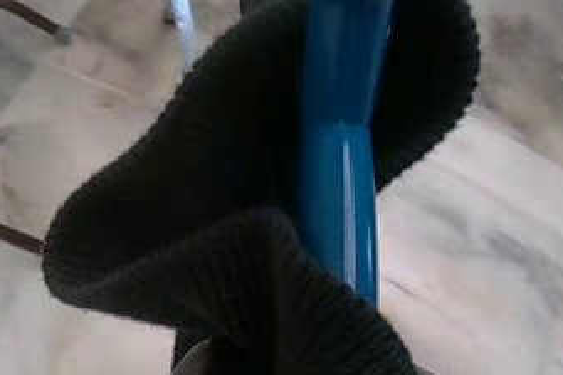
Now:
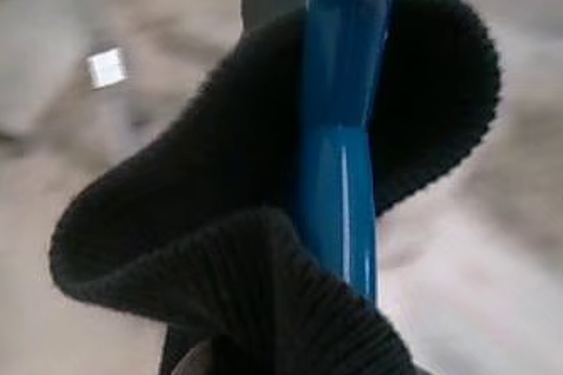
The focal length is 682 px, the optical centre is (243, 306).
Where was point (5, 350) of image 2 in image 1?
[58, 194]
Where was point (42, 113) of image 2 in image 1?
[82, 12]
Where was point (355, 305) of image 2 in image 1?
on the gripper
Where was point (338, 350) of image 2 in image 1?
on the gripper
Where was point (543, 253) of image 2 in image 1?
[518, 129]
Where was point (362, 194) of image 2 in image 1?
on the gripper
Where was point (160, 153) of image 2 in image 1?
on the gripper
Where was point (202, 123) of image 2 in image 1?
on the gripper
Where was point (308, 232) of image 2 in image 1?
on the gripper
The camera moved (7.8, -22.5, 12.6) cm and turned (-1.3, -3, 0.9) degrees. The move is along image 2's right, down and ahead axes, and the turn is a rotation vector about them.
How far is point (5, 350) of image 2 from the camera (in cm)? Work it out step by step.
Match in image 1: (58, 194)
Lens distortion: small
With the camera's turn undone = (58, 194) rotated by (1.3, 3, -0.9) degrees = (93, 182)
Disparity in y = 182 - 350 = -168 px
Pixels from centre = 182 - 306 = -124 px
Depth = (focal length · move down - pixels from centre · move ahead) / disparity = (682 · (-22.5) - (-124) · 12.6) / (-168) = (-15345 - (-1562.4)) / (-168) = -13782.6 / (-168) = 82.0 cm
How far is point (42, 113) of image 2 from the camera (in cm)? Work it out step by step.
Match in image 1: (82, 12)
Lens distortion: small
With the camera's turn undone = (82, 12) rotated by (1.3, 3, -0.9) degrees = (113, -1)
Disparity in y = -1 - 113 = -114 px
Pixels from centre = -1 - 306 = -307 px
Depth = (focal length · move down - pixels from centre · move ahead) / disparity = (682 · (-22.5) - (-307) · 12.6) / (-114) = (-15345 - (-3868.2)) / (-114) = -11476.8 / (-114) = 100.7 cm
